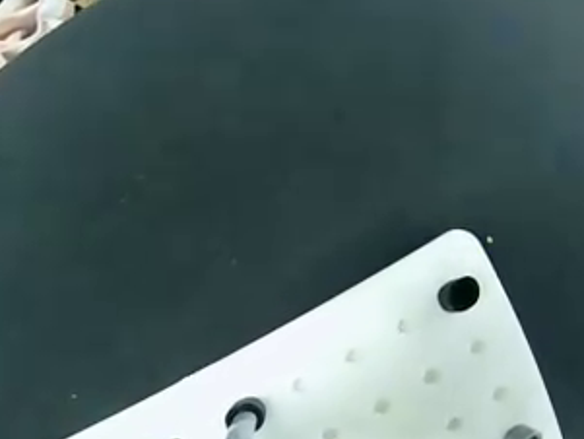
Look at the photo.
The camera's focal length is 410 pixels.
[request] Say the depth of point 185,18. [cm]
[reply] 17.3 cm
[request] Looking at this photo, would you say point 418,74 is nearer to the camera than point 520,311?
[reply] nope
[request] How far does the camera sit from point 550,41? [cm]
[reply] 17.2 cm
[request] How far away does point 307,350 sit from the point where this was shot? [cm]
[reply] 12.8 cm
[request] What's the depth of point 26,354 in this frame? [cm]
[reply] 13.6 cm
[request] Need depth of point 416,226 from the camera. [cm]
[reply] 14.7 cm
